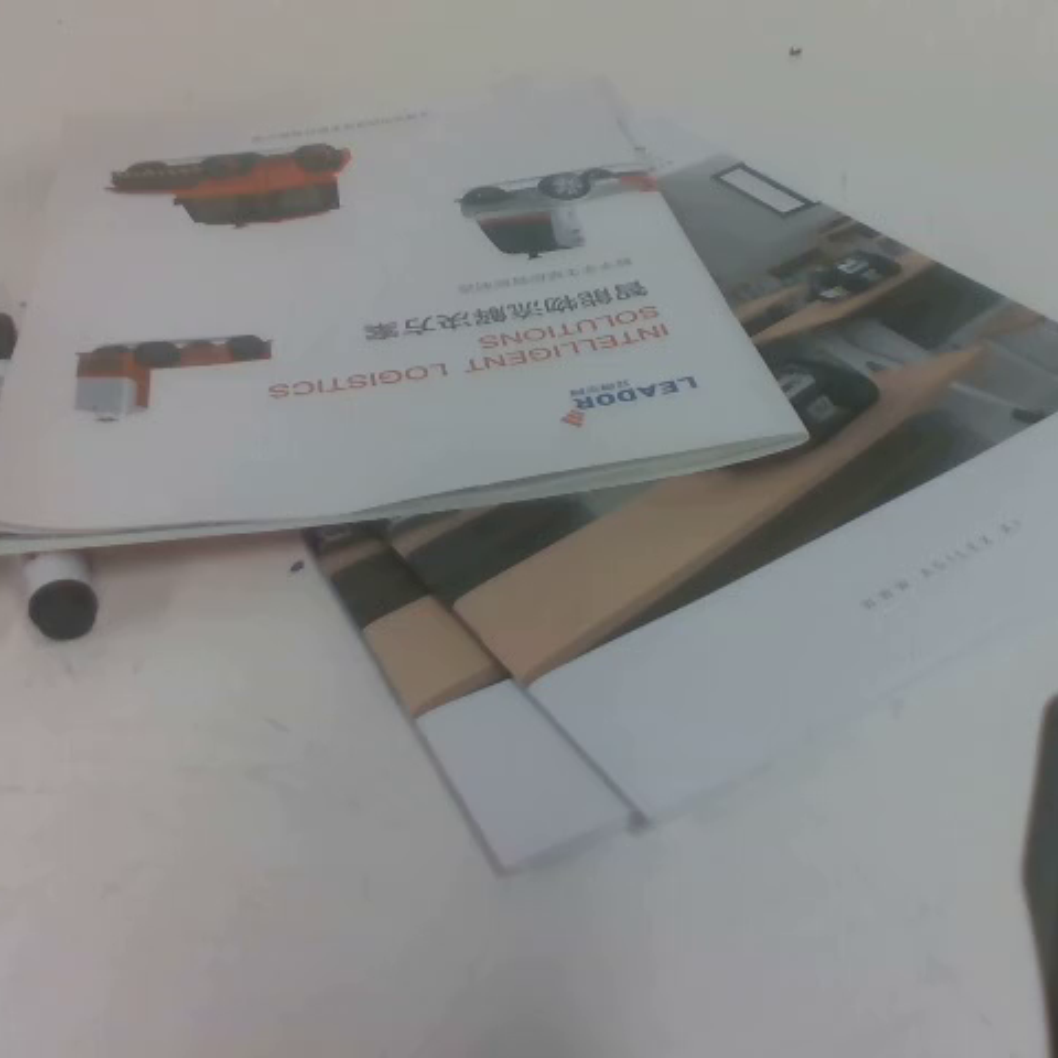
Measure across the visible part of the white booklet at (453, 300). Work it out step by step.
Physical size ≈ 22.4 cm
Edges: (21, 340), (708, 277)
Apparent size = √((708 − 21)² + (340 − 277)²) = 690 px
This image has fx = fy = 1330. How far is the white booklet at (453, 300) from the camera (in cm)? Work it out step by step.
Distance = focal length × physical size ÷ apparent size = 1330 × 22.4 ÷ 690 = 43.2 cm
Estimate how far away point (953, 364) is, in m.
0.41
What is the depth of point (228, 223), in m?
0.49
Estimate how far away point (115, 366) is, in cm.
41.6
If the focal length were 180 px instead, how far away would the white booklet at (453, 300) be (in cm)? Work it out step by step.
Distance = focal length × physical size ÷ apparent size = 180 × 22.4 ÷ 690 = 5.8 cm
